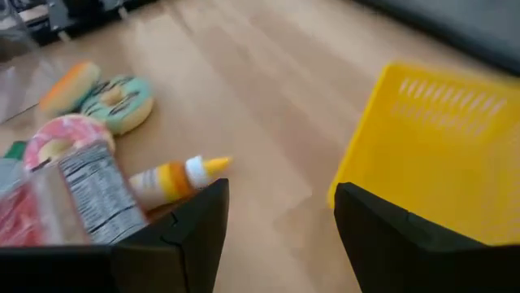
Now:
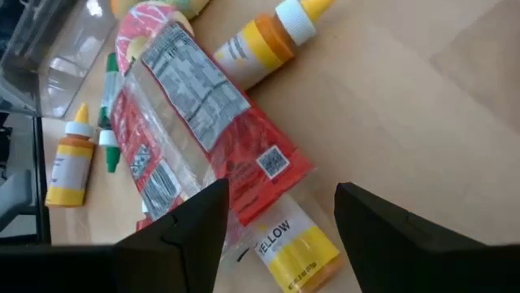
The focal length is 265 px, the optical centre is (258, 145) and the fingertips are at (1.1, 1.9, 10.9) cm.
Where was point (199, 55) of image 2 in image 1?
[118, 178]
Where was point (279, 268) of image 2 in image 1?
out of view
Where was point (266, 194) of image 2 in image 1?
out of view
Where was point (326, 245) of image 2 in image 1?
out of view
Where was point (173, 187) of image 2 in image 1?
out of view
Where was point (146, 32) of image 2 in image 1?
[70, 140]
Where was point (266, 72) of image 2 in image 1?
[167, 202]
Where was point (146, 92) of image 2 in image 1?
[53, 196]
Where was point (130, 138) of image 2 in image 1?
[13, 237]
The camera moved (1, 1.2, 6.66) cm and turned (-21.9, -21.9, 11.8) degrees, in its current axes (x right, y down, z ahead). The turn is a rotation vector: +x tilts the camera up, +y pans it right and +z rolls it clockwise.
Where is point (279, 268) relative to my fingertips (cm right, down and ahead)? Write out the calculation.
In image 1: out of view, so can't triangulate
Depth ≈ 12.0 cm
Right of the camera = (x - centre x) * depth / focal length = (279 - 258) * 12.0 / 265 = 1.0 cm
Down from the camera = (y - centre y) * depth / focal length = (268 - 145) * 12.0 / 265 = 5.6 cm
Offset = (right, down, depth) - fingertips = (1.0, 5.6, 12.0) - (1.1, 1.9, 10.9) = (-0.1, 3.7, 1.1) cm
Between the fingers? no
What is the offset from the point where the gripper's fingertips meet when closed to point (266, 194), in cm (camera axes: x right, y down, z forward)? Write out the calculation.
In image 1: out of view, so can't triangulate
Depth ≈ 12.3 cm
Right of the camera = (x - centre x) * depth / focal length = (266 - 258) * 12.3 / 265 = 0.4 cm
Down from the camera = (y - centre y) * depth / focal length = (194 - 145) * 12.3 / 265 = 2.3 cm
Offset = (right, down, depth) - fingertips = (0.4, 2.3, 12.3) - (1.1, 1.9, 10.9) = (-0.7, 0.4, 1.4) cm
Between the fingers? maybe
